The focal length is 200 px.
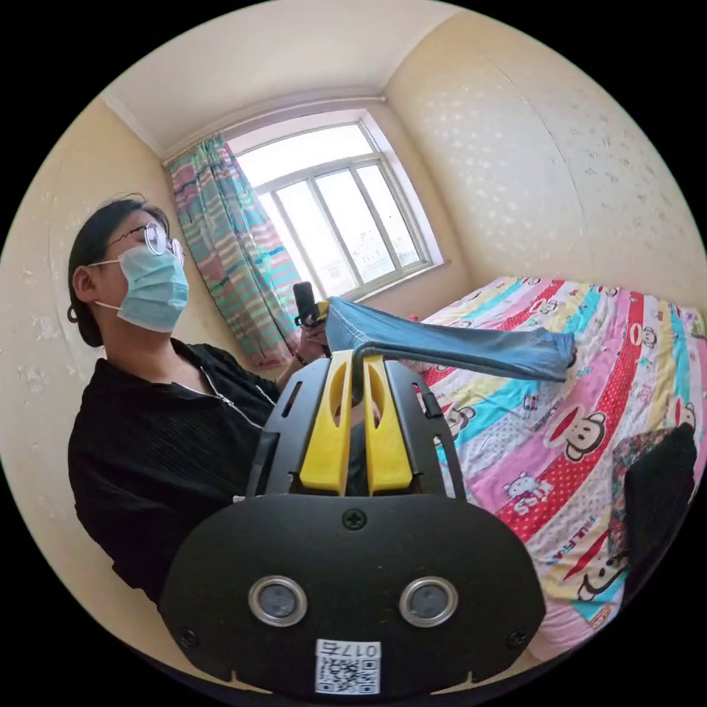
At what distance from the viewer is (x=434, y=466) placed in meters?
0.06

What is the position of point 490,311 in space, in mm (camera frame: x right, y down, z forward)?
(920, -323, 1170)

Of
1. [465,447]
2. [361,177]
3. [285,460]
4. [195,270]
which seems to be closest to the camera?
[285,460]

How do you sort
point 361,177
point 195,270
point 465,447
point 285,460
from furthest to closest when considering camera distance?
point 361,177 → point 195,270 → point 465,447 → point 285,460

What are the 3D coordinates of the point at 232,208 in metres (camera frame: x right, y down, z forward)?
(-0.922, -1.165, 1.158)

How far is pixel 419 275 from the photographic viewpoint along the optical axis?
1.85 meters

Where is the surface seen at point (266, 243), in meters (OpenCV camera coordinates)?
(-0.655, -0.893, 1.348)

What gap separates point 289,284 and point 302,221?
28.36 inches

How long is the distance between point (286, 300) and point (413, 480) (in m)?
1.62

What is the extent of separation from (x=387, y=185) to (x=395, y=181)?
0.11 meters

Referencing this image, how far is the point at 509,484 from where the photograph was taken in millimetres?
368

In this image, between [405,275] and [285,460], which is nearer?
[285,460]

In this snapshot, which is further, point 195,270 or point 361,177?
point 361,177

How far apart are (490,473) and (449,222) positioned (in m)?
2.32

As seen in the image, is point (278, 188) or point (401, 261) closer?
point (278, 188)

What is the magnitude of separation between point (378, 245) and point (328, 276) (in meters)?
0.62

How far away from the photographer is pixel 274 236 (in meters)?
1.36

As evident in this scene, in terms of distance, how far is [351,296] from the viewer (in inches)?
75.20

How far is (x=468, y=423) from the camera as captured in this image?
59.8 centimetres

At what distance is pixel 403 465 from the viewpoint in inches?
2.46

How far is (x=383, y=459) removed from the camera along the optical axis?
0.07m

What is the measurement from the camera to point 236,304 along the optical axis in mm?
1415

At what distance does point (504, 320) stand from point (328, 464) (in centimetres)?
133.1
